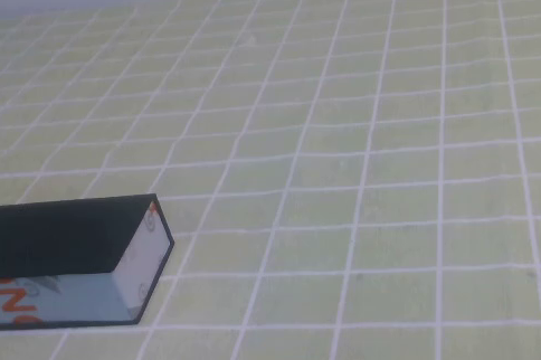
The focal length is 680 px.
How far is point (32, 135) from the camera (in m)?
0.570
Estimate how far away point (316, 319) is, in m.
0.344
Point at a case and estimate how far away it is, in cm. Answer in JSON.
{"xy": [69, 262], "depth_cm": 34.9}
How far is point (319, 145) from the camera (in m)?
0.476
